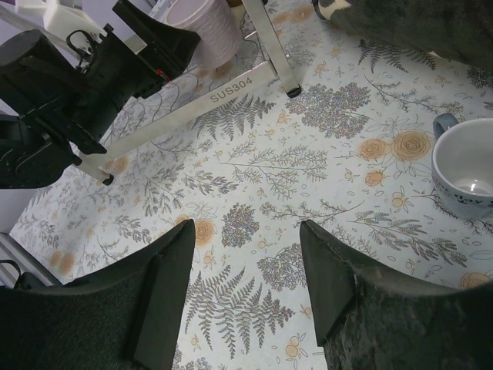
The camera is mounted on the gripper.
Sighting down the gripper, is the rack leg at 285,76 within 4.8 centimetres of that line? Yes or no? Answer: No
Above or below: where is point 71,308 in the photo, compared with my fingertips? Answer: Below
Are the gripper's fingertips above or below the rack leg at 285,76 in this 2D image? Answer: Below
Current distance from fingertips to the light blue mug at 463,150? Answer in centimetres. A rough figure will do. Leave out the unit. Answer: 22
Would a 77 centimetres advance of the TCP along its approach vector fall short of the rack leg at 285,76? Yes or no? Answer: No
